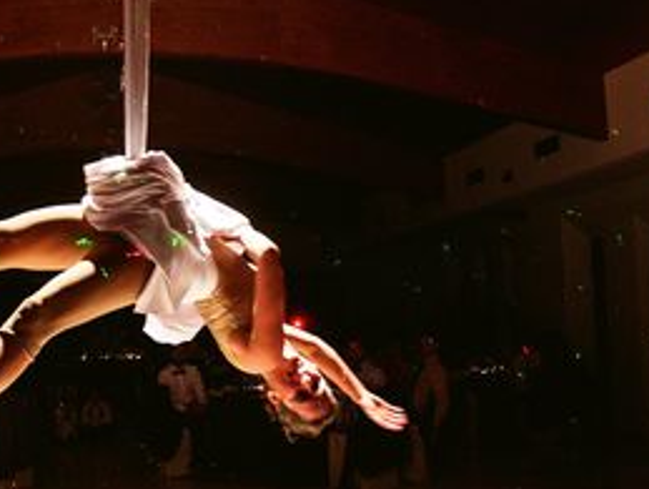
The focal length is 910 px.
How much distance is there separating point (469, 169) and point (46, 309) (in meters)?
8.83

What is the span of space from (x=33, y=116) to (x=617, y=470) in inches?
256

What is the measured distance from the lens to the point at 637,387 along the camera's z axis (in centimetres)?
936

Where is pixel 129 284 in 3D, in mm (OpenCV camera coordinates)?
(-496, 102, 2250)

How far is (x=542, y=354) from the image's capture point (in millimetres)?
9473

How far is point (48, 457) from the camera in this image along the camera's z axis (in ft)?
28.0

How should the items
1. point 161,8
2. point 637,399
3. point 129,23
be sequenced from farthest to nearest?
point 637,399
point 161,8
point 129,23

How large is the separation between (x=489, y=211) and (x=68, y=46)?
5.69 meters

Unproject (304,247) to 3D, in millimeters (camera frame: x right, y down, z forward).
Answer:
(-365, 45, 14553)

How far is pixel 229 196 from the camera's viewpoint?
13.6 metres

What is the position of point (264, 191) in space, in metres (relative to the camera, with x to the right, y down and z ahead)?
(-0.95, -0.79, 13.86)

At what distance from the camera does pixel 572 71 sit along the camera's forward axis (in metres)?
7.99

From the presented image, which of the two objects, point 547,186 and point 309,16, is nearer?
point 309,16

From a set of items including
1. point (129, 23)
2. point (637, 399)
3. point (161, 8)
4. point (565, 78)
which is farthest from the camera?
point (637, 399)

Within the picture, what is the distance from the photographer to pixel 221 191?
44.0 feet

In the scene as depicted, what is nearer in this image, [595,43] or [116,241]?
[116,241]

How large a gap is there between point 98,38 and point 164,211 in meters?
4.84

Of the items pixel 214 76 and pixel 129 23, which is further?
pixel 214 76

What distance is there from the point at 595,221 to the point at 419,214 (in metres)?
2.53

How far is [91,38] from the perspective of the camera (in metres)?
6.62

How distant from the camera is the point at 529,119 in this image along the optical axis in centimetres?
783

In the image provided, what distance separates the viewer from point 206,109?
9.79 metres

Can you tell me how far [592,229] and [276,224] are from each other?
218 inches
